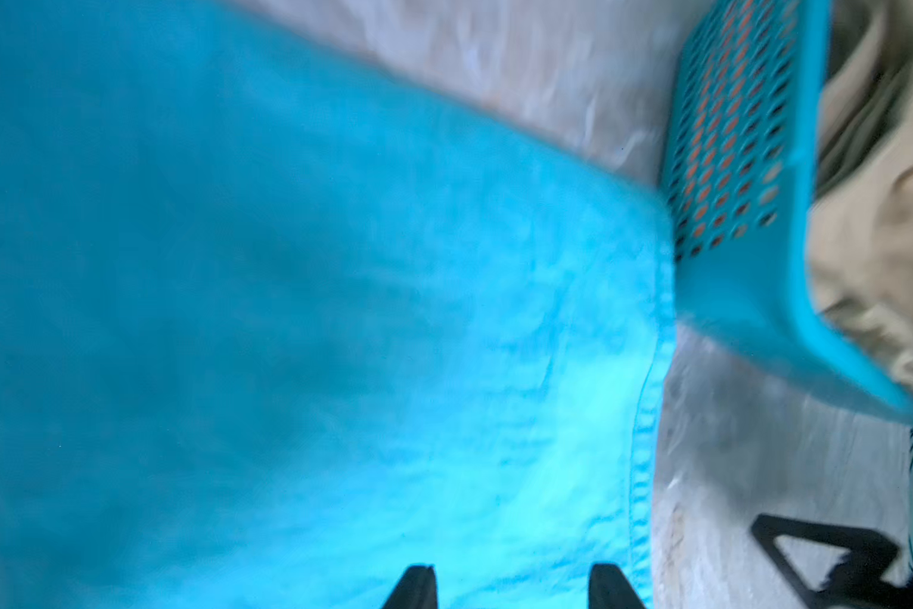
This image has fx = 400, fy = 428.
Question: What's the left-right and up-down distance between where the gripper is pointing and the turquoise basket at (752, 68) in inches?
Answer: 5.1 in right, then 4.7 in up

Question: How much reach is still needed along the approach axis to get level with the turquoise basket in inches?
Answer: 7.7 in

